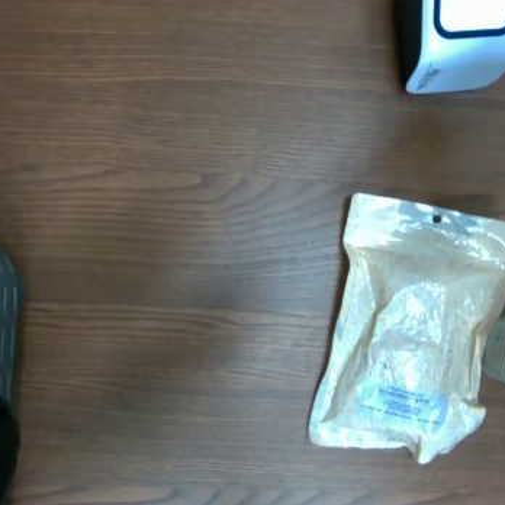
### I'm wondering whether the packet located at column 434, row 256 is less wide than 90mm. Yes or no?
No

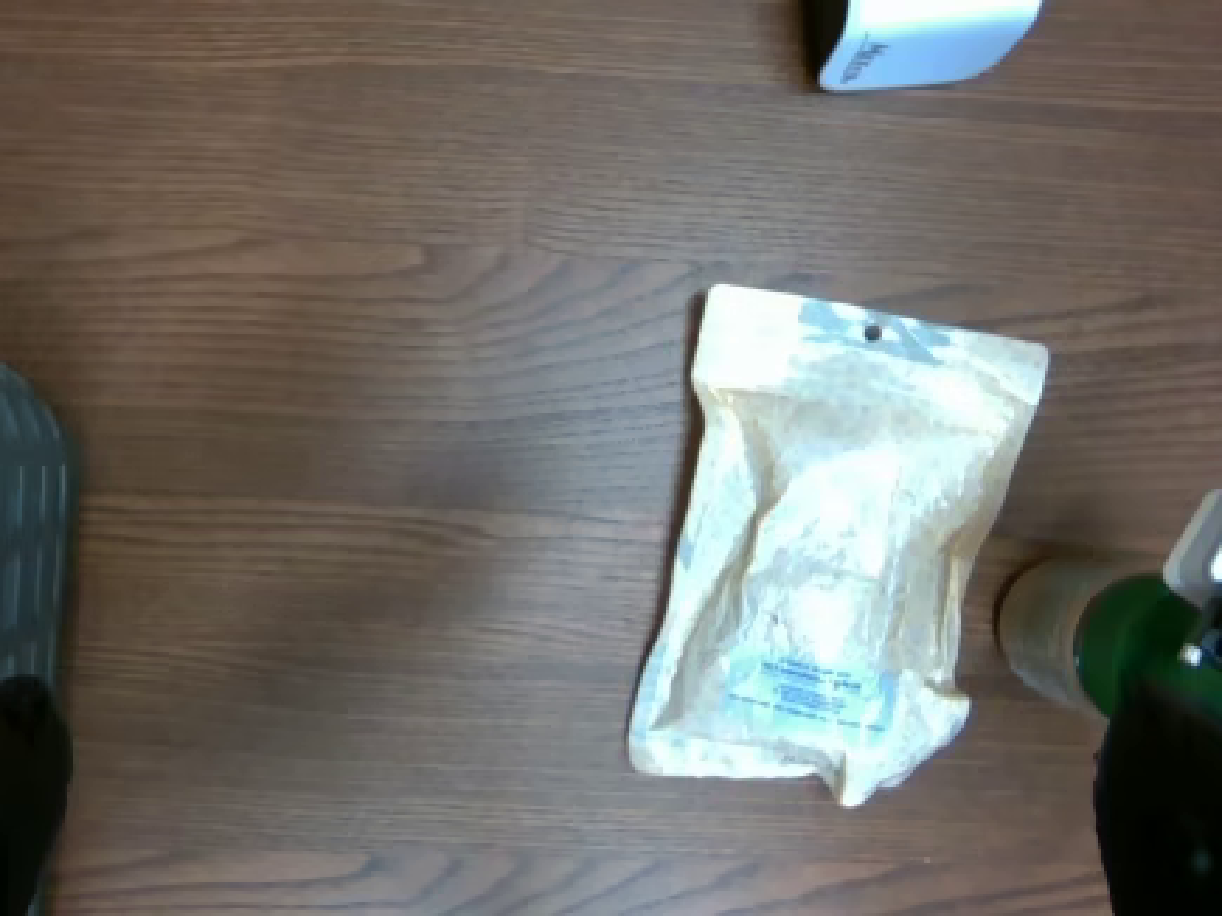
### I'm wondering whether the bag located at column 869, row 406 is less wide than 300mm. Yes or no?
Yes

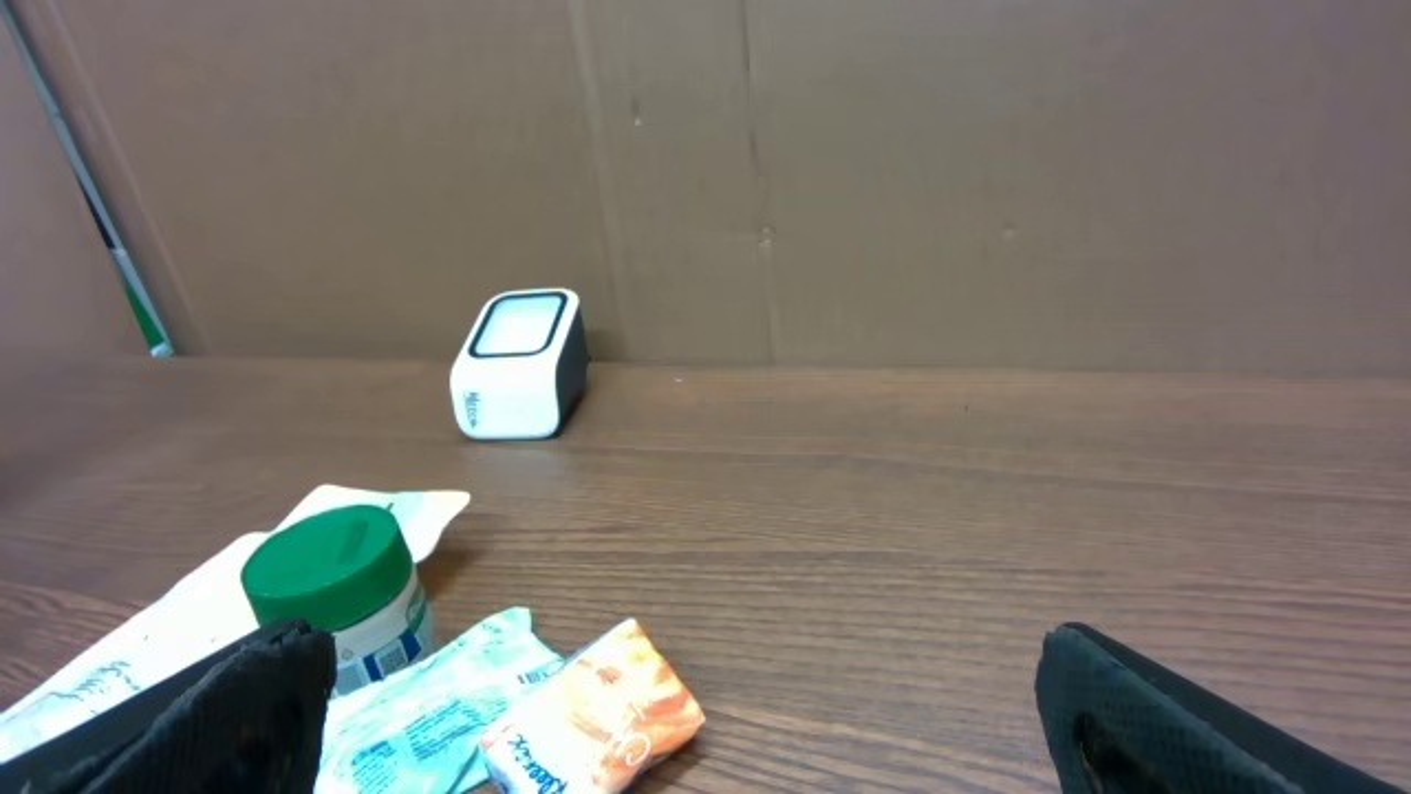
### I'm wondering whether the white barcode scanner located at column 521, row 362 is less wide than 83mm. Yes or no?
No

